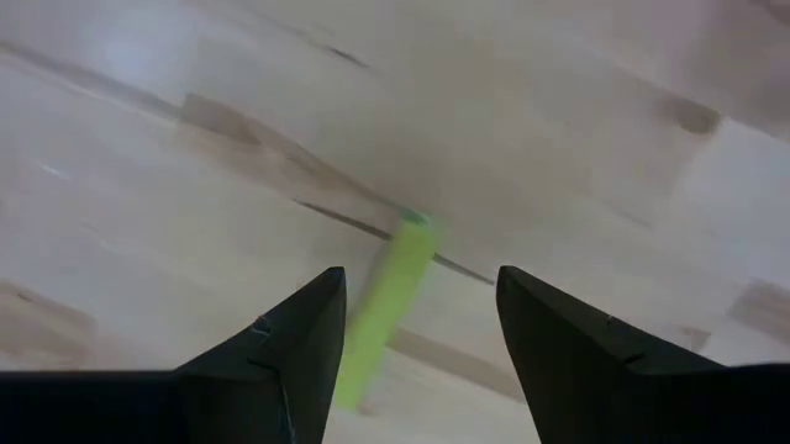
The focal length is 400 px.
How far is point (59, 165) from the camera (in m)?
0.161
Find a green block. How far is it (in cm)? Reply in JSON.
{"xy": [384, 302], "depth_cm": 15.4}
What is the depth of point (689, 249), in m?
0.146
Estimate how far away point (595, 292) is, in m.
0.154
